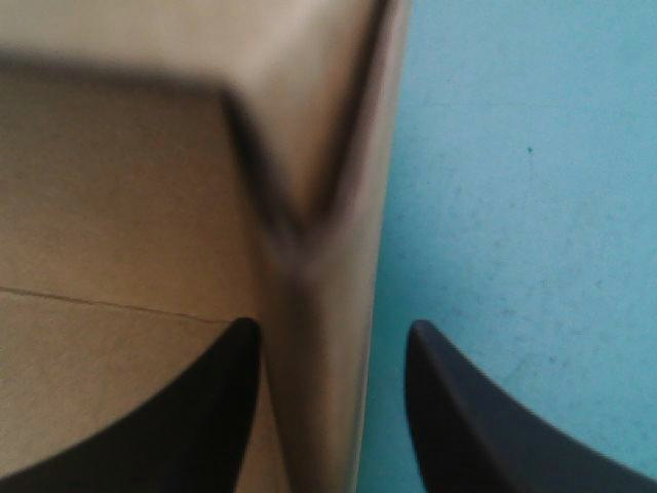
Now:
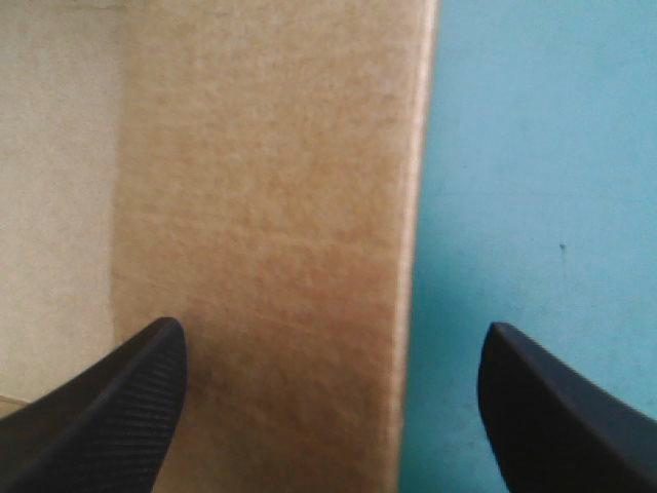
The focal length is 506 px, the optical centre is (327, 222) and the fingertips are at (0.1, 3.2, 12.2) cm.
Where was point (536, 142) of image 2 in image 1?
[510, 59]
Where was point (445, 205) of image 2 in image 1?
[431, 114]
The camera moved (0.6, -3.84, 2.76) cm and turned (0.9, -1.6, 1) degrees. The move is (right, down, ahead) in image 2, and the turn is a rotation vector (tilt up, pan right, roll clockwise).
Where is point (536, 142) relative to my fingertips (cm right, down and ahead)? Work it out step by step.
Same point in image 1: (510, 59)
Lens distortion: small
With the camera's turn undone = (510, 59) rotated by (-0.9, 1.6, -1) degrees = (522, 63)
Shift in y = 63 - 142 = -79 px
Pixels from centre = 63 - 222 = -159 px
Depth = (focal length * move down - pixels from centre * move ahead) / shift = (506 * (-3.84) - (-159) * 2.76) / (-79) = (-1943.04 - (-438.84)) / (-79) = -1504.2 / (-79) = 19.0 cm
Right of the camera = (x - centre x) * depth / focal length = (536 - 327) * 19.0 / 506 = 7.8 cm
Down from the camera = (y - centre y) * depth / focal length = (142 - 222) * 19.0 / 506 = -3.0 cm
From the fingertips = (right, down, depth) - fingertips = (7.8, -3.0, 19.0) - (0.1, 3.2, 12.2) = (7.7, -6.2, 6.8) cm
Would the fingertips close on that exact spot? no
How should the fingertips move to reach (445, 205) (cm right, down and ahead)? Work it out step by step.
Same point in image 1: (431, 114)
Lens distortion: small
With the camera's turn undone = (431, 114) rotated by (-0.9, 1.6, -1) degrees = (444, 120)
Shift in y = 120 - 205 = -85 px
Pixels from centre = 120 - 222 = -102 px
Depth = (focal length * move down - pixels from centre * move ahead) / shift = (506 * (-3.84) - (-102) * 2.76) / (-85) = (-1943.04 - (-281.52)) / (-85) = -1661.52 / (-85) = 19.5 cm
Right of the camera = (x - centre x) * depth / focal length = (445 - 327) * 19.5 / 506 = 4.5 cm
Down from the camera = (y - centre y) * depth / focal length = (205 - 222) * 19.5 / 506 = -0.7 cm
From the fingertips = (right, down, depth) - fingertips = (4.5, -0.7, 19.5) - (0.1, 3.2, 12.2) = (4.4, -3.9, 7.3) cm
Would the fingertips close on that exact spot? no
